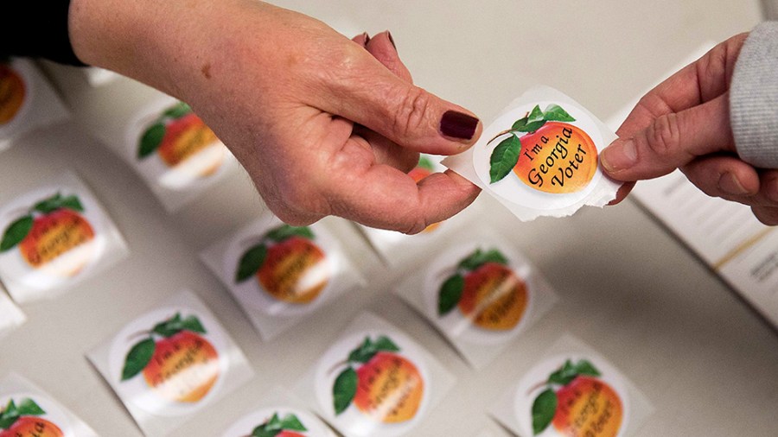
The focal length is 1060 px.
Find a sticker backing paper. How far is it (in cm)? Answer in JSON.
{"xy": [541, 157], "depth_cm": 45.5}
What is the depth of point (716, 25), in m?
0.588
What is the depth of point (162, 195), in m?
0.535
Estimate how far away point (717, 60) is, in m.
0.446
